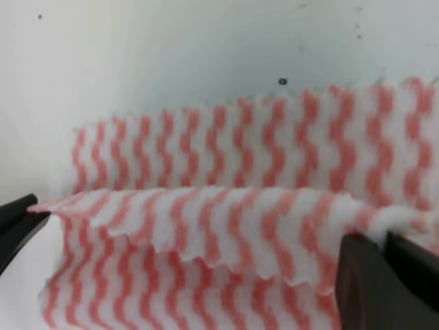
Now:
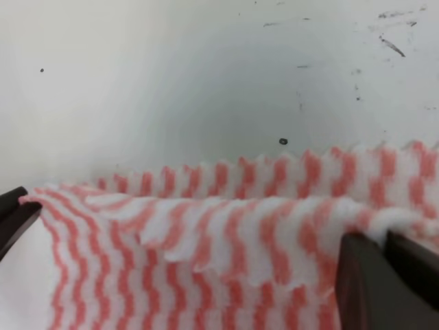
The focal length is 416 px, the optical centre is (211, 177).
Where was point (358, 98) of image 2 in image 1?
[358, 36]
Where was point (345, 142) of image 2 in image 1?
[343, 80]
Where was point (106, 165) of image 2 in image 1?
[104, 109]
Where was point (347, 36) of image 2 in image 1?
out of view
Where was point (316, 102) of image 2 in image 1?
[316, 40]
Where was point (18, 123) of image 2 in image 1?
[15, 68]
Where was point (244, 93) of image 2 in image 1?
[243, 32]
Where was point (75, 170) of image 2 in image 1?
[73, 114]
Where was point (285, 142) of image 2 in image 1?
[284, 82]
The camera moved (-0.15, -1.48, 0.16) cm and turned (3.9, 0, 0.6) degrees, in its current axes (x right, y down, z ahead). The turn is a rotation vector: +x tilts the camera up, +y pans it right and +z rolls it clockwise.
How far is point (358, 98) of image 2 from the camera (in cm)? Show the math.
Match in image 1: (358, 36)
Lens distortion: small
With the camera's turn undone = (358, 36) rotated by (-3.9, 0, -0.6) degrees = (354, 65)
Shift in y = 65 − 98 = -33 px
Pixels from centre = 65 − 177 = -112 px
Depth = (focal length × move down − pixels from centre × move ahead) ÷ shift = (416 × (-1.48) − (-112) × 0.16) ÷ (-33) = (-615.68 − (-17.92)) ÷ (-33) = -597.76 ÷ (-33) = 18.1 cm
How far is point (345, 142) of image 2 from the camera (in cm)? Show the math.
Match in image 1: (343, 80)
Lens distortion: small
With the camera's turn undone = (343, 80) rotated by (-3.9, 0, -0.6) degrees = (340, 108)
Shift in y = 108 − 142 = -34 px
Pixels from centre = 108 − 177 = -69 px
Depth = (focal length × move down − pixels from centre × move ahead) ÷ shift = (416 × (-1.48) − (-69) × 0.16) ÷ (-34) = (-615.68 − (-11.04)) ÷ (-34) = -604.64 ÷ (-34) = 17.8 cm
